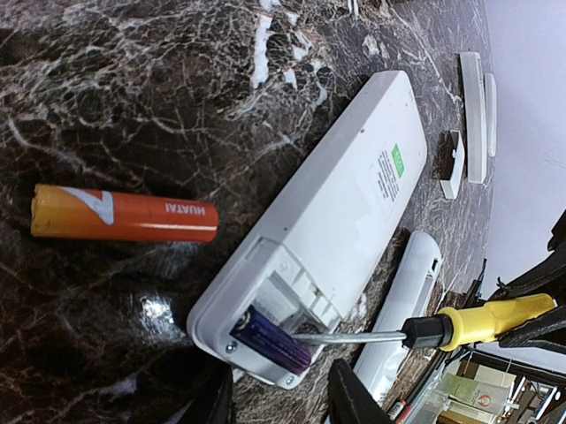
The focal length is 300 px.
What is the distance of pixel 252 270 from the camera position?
7.9 cm

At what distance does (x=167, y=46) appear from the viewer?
0.213 ft

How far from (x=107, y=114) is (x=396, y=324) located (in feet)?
0.568

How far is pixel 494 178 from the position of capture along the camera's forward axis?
58.7 cm

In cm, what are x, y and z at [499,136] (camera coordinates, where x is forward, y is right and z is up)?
(55.2, 51.5, 17.7)

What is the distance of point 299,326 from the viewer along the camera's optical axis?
0.097 m

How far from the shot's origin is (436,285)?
27.0 cm

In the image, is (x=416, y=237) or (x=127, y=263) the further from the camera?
(x=416, y=237)

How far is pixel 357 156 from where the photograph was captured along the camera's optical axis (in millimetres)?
97

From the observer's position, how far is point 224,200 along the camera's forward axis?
85 mm

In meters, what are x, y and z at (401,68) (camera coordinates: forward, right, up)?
(0.154, 0.074, 0.085)

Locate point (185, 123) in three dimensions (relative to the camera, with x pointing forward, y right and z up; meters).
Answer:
(0.073, -0.023, 0.023)

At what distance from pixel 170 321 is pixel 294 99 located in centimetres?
8.0

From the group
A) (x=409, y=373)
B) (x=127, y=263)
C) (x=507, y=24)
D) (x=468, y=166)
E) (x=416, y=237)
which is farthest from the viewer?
(x=507, y=24)

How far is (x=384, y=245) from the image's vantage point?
0.118 m

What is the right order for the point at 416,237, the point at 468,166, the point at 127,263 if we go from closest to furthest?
the point at 127,263 < the point at 416,237 < the point at 468,166

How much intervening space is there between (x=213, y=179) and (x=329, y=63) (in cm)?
6.8

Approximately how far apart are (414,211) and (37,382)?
0.210 meters

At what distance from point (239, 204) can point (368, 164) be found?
4.8 cm

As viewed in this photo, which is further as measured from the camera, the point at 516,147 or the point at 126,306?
the point at 516,147

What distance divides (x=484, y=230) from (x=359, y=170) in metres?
0.577

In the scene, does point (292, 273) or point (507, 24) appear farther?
point (507, 24)

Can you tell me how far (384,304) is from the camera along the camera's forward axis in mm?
169

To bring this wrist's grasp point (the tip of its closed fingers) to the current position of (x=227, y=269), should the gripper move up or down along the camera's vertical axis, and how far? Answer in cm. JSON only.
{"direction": "up", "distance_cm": 3.8}

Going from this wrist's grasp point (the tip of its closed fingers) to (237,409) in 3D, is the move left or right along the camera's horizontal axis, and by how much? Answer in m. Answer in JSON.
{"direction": "left", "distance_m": 0.017}

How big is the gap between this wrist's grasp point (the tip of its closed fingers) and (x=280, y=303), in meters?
0.027

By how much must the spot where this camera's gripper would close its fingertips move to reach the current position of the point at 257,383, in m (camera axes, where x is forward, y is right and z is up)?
(0.014, -0.009, -0.013)
